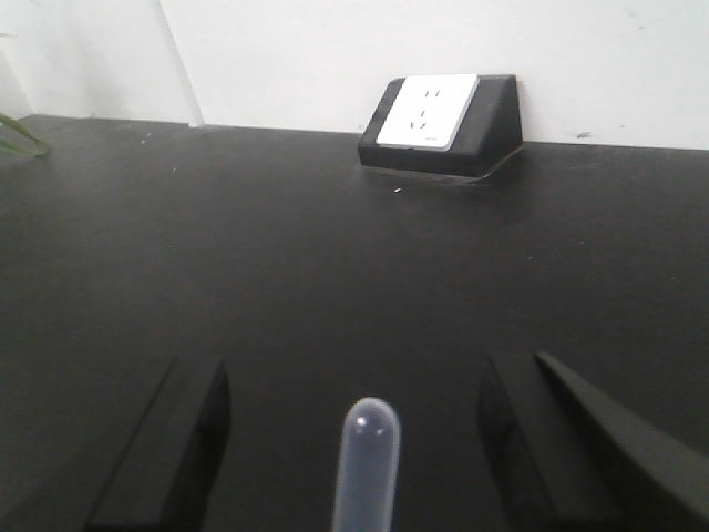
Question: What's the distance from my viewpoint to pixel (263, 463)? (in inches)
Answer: 11 inches.

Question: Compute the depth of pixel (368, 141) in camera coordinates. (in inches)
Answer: 23 inches.

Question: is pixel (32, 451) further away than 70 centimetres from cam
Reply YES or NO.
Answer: NO.

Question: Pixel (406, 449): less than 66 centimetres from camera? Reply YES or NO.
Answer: YES.

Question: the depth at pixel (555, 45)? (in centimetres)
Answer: 49 centimetres.

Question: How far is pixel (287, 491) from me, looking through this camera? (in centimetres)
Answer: 26 centimetres.

